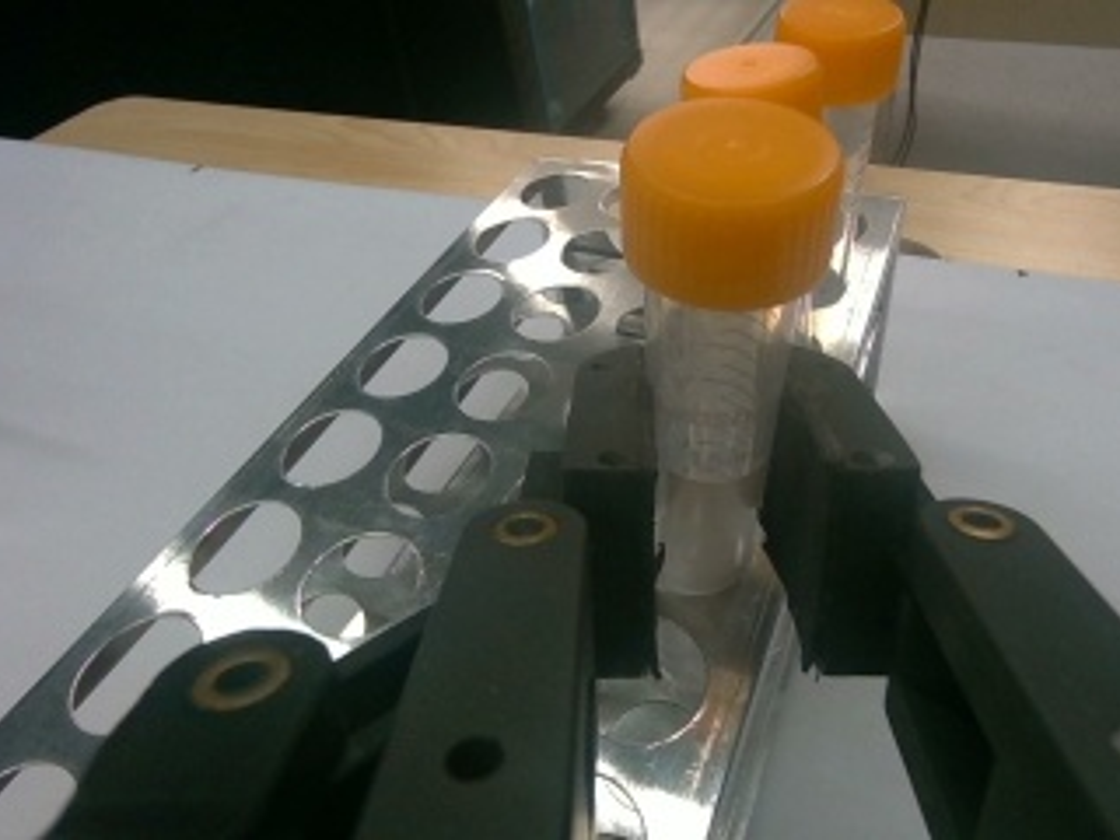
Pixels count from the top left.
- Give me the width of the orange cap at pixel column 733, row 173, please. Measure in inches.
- 0.7 inches
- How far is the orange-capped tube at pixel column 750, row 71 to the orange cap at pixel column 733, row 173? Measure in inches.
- 2.1 inches
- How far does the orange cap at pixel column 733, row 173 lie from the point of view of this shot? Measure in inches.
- 2.5 inches
